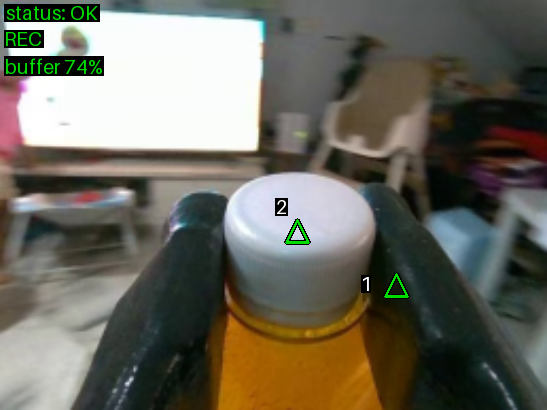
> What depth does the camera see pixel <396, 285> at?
2.6 inches
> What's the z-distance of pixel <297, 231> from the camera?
2.7 inches
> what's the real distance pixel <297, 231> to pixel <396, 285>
0.7 inches
